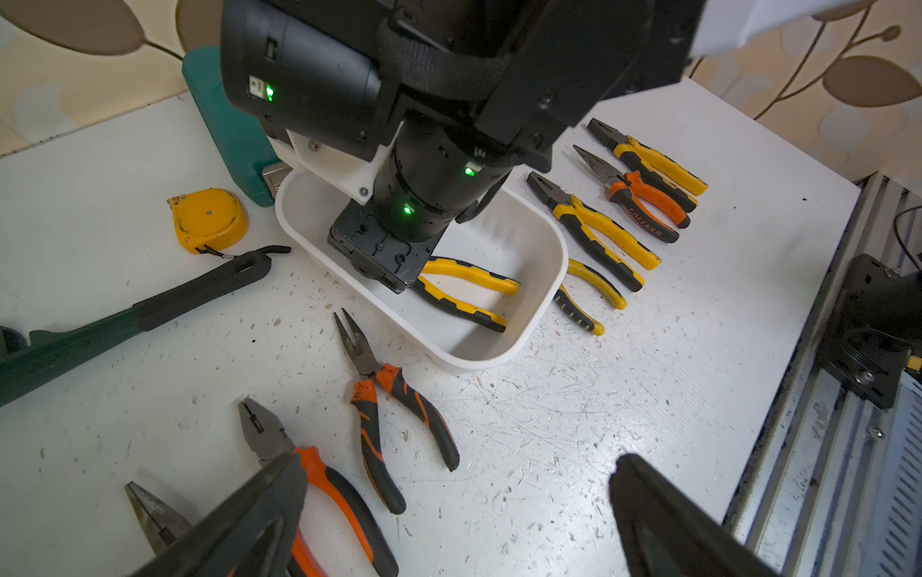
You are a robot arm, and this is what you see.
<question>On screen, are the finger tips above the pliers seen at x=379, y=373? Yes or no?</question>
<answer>No</answer>
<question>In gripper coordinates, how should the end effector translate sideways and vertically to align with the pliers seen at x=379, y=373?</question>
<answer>6.7 centimeters left, 9.5 centimeters down</answer>
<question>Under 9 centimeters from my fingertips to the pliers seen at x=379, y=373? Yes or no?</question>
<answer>No</answer>
